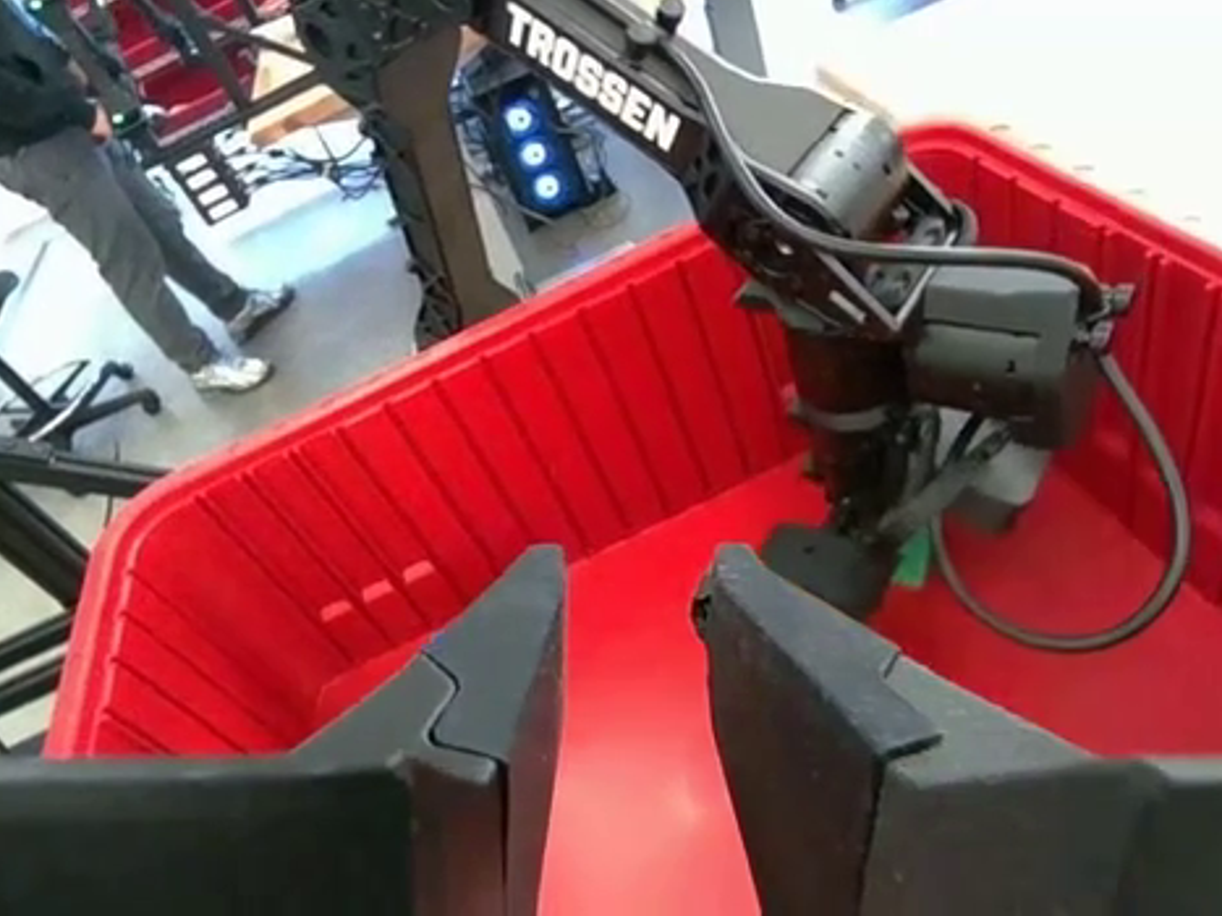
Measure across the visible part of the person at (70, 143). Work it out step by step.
Real span ≈ 31.1 cm
Endpoints: (18, 194), (101, 114)
Apparent span = √((101 − 18)² + (194 − 114)²) = 115 px
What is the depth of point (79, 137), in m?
2.22
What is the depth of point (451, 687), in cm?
6.8
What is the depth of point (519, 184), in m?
2.75
